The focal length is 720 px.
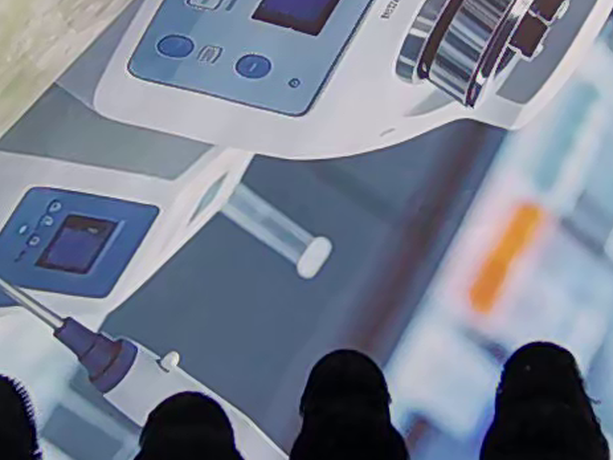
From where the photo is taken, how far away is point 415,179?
65.7 centimetres

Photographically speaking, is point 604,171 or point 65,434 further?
point 604,171

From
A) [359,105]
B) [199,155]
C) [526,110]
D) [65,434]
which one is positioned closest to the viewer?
[65,434]

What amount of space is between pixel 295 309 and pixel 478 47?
0.318 m

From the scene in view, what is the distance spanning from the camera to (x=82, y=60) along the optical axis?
0.608m

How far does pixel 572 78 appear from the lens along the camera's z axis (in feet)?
2.383

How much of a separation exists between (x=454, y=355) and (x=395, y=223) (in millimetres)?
124

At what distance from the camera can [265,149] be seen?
63.0 centimetres

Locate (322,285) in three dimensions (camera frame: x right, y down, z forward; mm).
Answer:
(14, 45, 619)

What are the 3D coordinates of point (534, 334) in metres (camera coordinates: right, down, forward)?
(0.205, 0.092, 0.655)

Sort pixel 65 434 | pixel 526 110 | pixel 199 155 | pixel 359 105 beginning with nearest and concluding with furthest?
pixel 65 434 → pixel 199 155 → pixel 359 105 → pixel 526 110

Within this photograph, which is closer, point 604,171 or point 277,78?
point 277,78

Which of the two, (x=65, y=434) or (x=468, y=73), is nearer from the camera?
(x=65, y=434)

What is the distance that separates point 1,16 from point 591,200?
55.5cm

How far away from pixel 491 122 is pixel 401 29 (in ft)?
0.411

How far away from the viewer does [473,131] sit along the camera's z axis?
68.0cm

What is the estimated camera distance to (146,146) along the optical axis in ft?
1.993

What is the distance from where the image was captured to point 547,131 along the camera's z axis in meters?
0.703

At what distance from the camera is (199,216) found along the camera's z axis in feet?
1.994

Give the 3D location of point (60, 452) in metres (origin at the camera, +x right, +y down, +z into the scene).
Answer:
(-0.181, 0.162, 0.561)

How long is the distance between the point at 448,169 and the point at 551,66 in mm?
172

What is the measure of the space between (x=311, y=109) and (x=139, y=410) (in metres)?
0.288

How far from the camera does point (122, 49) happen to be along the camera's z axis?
0.618 m
